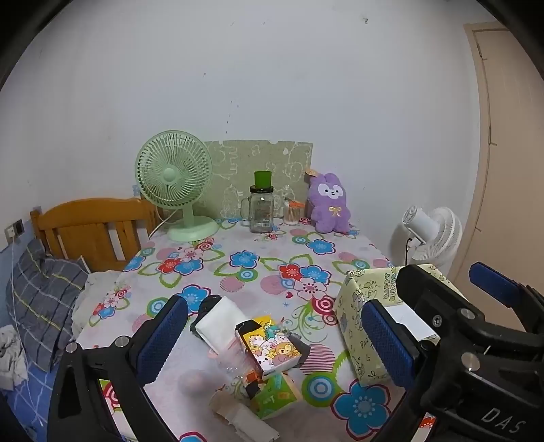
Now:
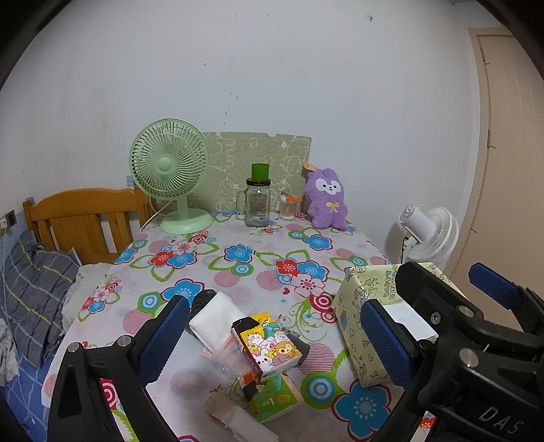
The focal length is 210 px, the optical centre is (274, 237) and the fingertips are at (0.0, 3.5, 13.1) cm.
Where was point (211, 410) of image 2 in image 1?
[215, 408]
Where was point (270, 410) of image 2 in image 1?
[271, 407]
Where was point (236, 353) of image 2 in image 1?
[239, 354]
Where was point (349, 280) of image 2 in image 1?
[347, 283]
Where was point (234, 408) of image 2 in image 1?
[237, 406]
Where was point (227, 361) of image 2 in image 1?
[231, 361]
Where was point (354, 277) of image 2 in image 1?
[352, 281]
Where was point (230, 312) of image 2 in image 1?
[234, 316]
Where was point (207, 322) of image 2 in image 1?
[212, 325]
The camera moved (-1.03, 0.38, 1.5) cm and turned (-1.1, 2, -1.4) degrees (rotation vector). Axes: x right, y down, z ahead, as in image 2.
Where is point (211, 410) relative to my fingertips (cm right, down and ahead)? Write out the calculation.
Same point in image 1: (215, 408)
Lens distortion: too large to triangulate
Depth ≈ 16.8 cm
Right of the camera ≈ -7.0 cm
Down from the camera ≈ 19.5 cm
Offset = (right, down, depth) − fingertips = (-7.0, 19.5, 16.8) − (0.0, 3.5, 13.1) = (-7.0, 16.0, 3.7) cm
Would the fingertips close on that exact spot? no
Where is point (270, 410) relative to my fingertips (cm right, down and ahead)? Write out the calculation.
Same point in image 1: (271, 407)
Lens distortion: too large to triangulate
Depth ≈ 16.5 cm
Right of the camera ≈ -0.3 cm
Down from the camera ≈ 18.2 cm
Offset = (right, down, depth) − fingertips = (-0.3, 18.2, 16.5) − (0.0, 3.5, 13.1) = (-0.3, 14.7, 3.4) cm
Would the fingertips close on that exact spot? no
